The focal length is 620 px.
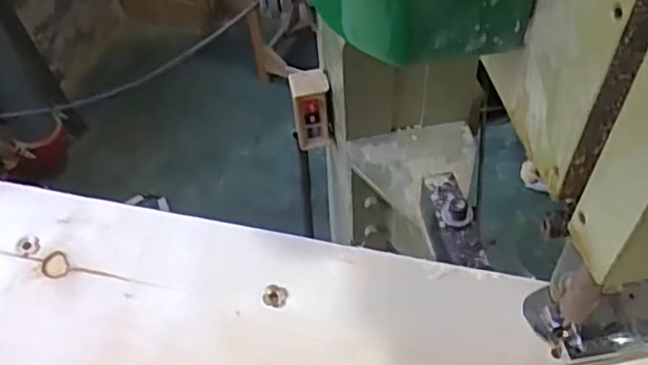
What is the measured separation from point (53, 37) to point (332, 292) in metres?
1.88

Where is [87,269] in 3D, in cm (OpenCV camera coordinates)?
(-17.9, 6.6, 46.7)

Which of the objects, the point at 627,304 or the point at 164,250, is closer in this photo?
the point at 627,304

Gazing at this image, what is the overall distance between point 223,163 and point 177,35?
662 mm

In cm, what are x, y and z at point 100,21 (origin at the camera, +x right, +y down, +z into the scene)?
(-78.9, -56.6, 217.7)

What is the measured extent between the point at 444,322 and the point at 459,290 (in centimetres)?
2.6

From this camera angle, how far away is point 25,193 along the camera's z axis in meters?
0.49

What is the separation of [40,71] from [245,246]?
4.949 ft

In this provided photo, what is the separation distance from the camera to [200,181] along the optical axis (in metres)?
1.84

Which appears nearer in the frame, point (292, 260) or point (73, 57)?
point (292, 260)

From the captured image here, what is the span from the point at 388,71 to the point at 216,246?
339 mm

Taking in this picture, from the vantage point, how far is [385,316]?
43.6 centimetres

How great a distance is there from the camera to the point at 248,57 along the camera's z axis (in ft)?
6.63

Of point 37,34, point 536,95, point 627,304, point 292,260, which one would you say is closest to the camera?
point 536,95

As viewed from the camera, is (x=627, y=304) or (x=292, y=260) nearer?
(x=627, y=304)

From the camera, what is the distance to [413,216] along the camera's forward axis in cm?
70.3

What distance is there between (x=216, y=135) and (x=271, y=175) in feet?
0.70

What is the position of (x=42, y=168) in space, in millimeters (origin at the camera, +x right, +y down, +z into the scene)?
(-810, -40, 1776)

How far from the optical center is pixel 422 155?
76.2 cm

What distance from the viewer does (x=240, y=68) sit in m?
2.01

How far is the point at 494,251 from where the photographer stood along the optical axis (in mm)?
602

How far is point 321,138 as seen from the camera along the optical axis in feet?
2.86

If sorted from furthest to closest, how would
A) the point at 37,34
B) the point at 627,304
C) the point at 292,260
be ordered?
the point at 37,34, the point at 292,260, the point at 627,304
